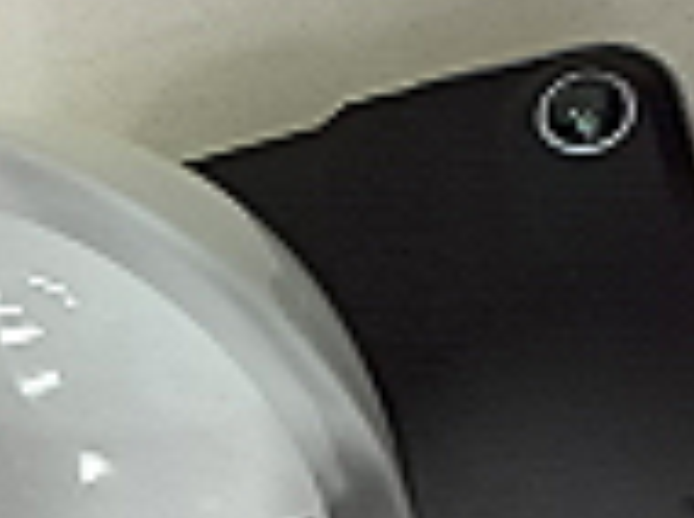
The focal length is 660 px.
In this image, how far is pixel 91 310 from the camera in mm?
165

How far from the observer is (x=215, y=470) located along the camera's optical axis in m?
0.175

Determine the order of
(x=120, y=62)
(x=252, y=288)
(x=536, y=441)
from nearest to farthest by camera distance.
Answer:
(x=252, y=288) < (x=536, y=441) < (x=120, y=62)

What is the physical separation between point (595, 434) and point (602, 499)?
0.116ft

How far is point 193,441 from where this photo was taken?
0.174m

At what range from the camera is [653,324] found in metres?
0.404

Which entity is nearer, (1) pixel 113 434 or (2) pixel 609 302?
(1) pixel 113 434

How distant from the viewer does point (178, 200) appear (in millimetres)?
155

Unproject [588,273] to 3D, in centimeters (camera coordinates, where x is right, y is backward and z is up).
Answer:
(14.0, -41.8, -0.9)

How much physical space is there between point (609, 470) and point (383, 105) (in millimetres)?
272

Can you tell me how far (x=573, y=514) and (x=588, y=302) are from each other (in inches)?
4.76

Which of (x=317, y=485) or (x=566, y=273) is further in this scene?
(x=566, y=273)

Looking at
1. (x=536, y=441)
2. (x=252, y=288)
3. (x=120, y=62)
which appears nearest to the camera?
(x=252, y=288)

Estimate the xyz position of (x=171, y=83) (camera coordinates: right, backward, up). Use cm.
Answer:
(-21.1, -77.6, 21.2)

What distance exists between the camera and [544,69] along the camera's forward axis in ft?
1.476

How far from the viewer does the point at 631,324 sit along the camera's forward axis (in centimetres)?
40.7

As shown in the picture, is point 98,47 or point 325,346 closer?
point 325,346

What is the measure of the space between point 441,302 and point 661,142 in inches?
6.23

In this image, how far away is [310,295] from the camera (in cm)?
17.3

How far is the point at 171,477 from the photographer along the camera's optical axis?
0.175 metres

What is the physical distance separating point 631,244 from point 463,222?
0.312 ft

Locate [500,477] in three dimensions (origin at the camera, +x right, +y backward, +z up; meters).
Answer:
(0.088, -0.405, -0.130)

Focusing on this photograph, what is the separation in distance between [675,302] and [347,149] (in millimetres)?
223
